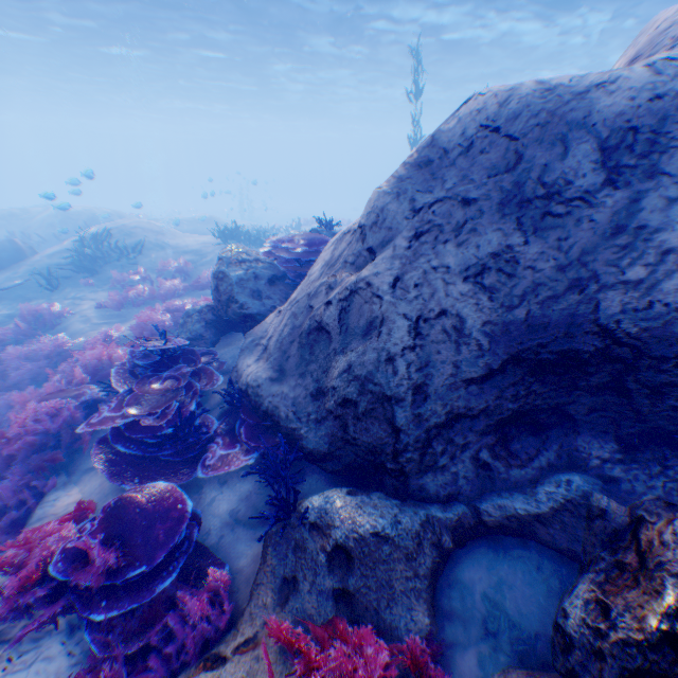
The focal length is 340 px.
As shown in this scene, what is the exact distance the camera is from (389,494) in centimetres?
371

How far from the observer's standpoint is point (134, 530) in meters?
3.30

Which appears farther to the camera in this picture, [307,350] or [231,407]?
[231,407]

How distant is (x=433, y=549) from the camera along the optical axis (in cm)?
327

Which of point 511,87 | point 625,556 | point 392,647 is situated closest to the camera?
point 625,556

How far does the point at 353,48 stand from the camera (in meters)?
22.2

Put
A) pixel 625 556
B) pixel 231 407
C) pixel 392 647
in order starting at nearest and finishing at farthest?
pixel 625 556
pixel 392 647
pixel 231 407

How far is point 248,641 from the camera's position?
289cm

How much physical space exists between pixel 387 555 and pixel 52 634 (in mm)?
3423

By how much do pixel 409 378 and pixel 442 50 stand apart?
27.8 meters

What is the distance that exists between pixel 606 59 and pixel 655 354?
107 ft

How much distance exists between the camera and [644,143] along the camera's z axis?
329cm

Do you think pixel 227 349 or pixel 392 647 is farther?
pixel 227 349

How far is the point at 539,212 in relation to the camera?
3502 millimetres

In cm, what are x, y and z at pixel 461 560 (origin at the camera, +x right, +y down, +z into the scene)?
(119, 217, 331)

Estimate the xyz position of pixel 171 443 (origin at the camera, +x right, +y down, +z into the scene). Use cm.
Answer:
(-207, 129, 418)

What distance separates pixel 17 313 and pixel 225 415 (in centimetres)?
1016

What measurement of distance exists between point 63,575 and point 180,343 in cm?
322

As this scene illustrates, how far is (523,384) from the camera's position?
11.6 feet

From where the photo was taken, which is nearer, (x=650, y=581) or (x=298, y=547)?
(x=650, y=581)

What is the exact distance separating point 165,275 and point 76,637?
1160 centimetres

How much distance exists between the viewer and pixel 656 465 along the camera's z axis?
3279 millimetres

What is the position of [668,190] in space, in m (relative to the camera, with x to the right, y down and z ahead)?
(3.01, -1.36, 3.09)
